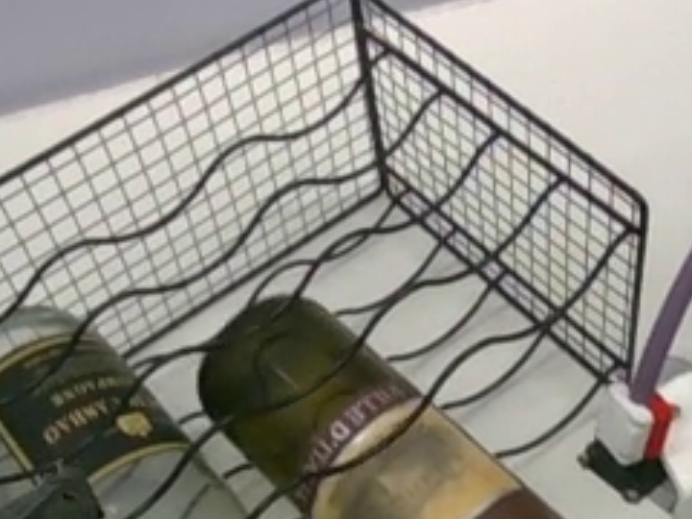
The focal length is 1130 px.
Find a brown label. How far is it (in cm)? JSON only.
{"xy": [61, 405], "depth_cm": 47.5}
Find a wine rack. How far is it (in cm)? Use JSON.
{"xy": [335, 206], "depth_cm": 65.4}
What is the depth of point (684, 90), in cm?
70.3
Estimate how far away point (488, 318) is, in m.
0.61
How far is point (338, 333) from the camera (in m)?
0.51
